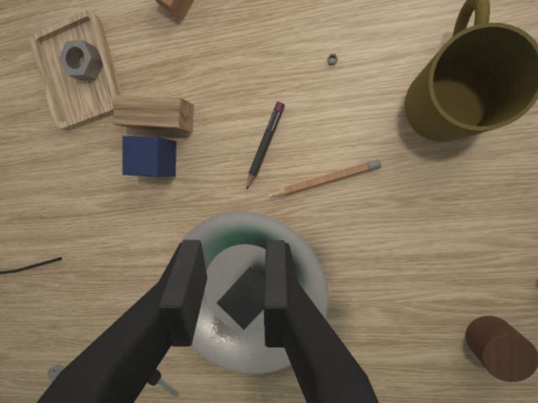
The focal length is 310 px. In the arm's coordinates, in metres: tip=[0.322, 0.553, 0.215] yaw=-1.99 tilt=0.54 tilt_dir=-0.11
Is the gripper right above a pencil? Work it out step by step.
Pencil: pixel (329, 178)
Spot straight below the gripper: (303, 200)
Gap right in the picture ≈ 0.027 m
Gap up in the picture ≈ 0.024 m
Picture right, in the arm's axes = (cos(yaw), sin(yaw)) = (cos(-1.99), sin(-1.99)) = (-0.407, -0.913)
Picture up, in the arm's axes = (-sin(yaw), cos(yaw)) = (0.913, -0.407)
Move = gap right × picture right + gap up × picture up = 0.027 × (-0.407, -0.913) + 0.024 × (0.913, -0.407) = (0.011, -0.034) m
Goal = tip + move = (0.322, 0.553) + (0.011, -0.034) = (0.333, 0.519) m
Length of the move = √(0.011² + (-0.034)²) = 0.036 m
Lined up (within 0.02 m)? 0.036 ≥ 0.02, so no
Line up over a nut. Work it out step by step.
Nut: pixel (332, 55)
Spot straight below the gripper: (303, 200)
Gap right in the picture ≈ 0.029 m
Gap up in the picture ≈ 0.151 m
Picture right, in the arm's axes = (cos(yaw), sin(yaw)) = (cos(-1.99), sin(-1.99)) = (-0.407, -0.913)
Picture up, in the arm's axes = (-sin(yaw), cos(yaw)) = (0.913, -0.407)
Move = gap right × picture right + gap up × picture up = 0.029 × (-0.407, -0.913) + 0.151 × (0.913, -0.407) = (0.126, -0.088) m
Goal = tip + move = (0.322, 0.553) + (0.126, -0.088) = (0.448, 0.465) m
Length of the move = √(0.126² + (-0.088)²) = 0.154 m
Lined up before the move (within 0.02 m)? 0.154 ≥ 0.02, so no
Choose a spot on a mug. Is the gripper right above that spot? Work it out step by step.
Mug: pixel (474, 79)
Spot straight below the gripper: (303, 200)
Gap right in the picture ≈ 0.163 m
Gap up in the picture ≈ 0.119 m
Picture right, in the arm's axes = (cos(yaw), sin(yaw)) = (cos(-1.99), sin(-1.99)) = (-0.407, -0.913)
Picture up, in the arm's axes = (-sin(yaw), cos(yaw)) = (0.913, -0.407)
Move = gap right × picture right + gap up × picture up = 0.163 × (-0.407, -0.913) + 0.119 × (0.913, -0.407) = (0.042, -0.197) m
Goal = tip + move = (0.322, 0.553) + (0.042, -0.197) = (0.364, 0.356) m
Length of the move = √(0.042² + (-0.197)²) = 0.201 m
Lined up (within 0.02 m)? 0.201 ≥ 0.02, so no
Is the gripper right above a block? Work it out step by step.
Block: pixel (153, 113)
Spot straight below the gripper: (303, 200)
Gap right in the picture ≈ -0.157 m
Gap up in the picture ≈ 0.093 m
Picture right, in the arm's axes = (cos(yaw), sin(yaw)) = (cos(-1.99), sin(-1.99)) = (-0.407, -0.913)
Picture up, in the arm's axes = (-sin(yaw), cos(yaw)) = (0.913, -0.407)
Move = gap right × picture right + gap up × picture up = -0.157 × (-0.407, -0.913) + 0.093 × (0.913, -0.407) = (0.149, 0.105) m
Goal = tip + move = (0.322, 0.553) + (0.149, 0.105) = (0.471, 0.658) m
Length of the move = √(0.149² + 0.105²) = 0.182 m
Lined up (within 0.02 m)? 0.182 ≥ 0.02, so no
